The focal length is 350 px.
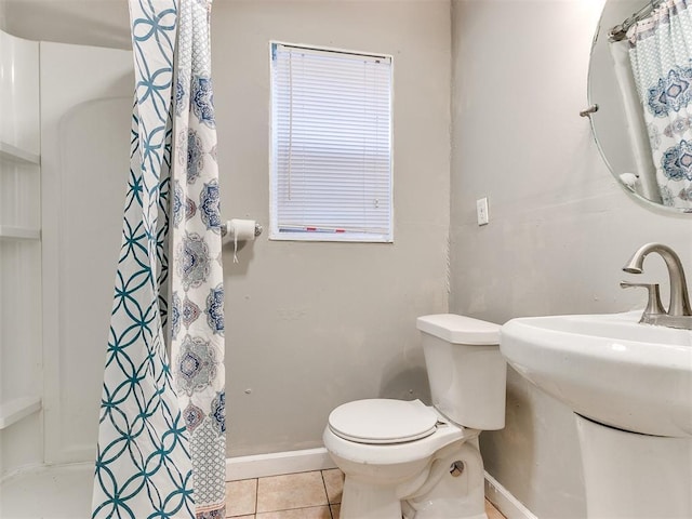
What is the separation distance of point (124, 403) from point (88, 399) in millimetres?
841

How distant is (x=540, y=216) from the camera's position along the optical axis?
1155mm

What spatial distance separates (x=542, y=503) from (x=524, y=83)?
1.40m

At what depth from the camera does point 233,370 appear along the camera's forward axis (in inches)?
58.7

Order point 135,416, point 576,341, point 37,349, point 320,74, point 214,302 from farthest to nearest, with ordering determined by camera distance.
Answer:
point 320,74 > point 37,349 > point 214,302 > point 135,416 > point 576,341

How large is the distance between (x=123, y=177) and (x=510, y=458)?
1804 millimetres

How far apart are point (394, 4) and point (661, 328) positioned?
167 centimetres

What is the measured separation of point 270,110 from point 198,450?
1319 millimetres

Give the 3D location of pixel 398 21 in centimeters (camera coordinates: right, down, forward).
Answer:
(25, -112, 163)

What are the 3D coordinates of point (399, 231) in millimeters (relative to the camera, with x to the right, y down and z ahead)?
(254, -131, 1648)

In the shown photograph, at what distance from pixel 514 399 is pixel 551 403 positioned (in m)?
0.19

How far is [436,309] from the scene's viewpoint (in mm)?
1678

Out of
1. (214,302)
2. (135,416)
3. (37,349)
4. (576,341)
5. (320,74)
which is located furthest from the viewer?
(320,74)

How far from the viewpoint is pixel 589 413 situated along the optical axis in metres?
0.59

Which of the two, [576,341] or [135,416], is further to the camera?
[135,416]

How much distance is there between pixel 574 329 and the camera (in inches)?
31.7

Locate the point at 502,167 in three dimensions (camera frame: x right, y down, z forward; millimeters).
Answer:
(601, -355, 1336)

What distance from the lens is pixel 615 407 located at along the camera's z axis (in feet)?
1.70

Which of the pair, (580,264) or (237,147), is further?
(237,147)

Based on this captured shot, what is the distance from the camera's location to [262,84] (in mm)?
1520

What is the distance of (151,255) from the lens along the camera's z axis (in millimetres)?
698

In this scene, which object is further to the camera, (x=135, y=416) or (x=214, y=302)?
(x=214, y=302)

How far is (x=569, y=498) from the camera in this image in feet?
3.33
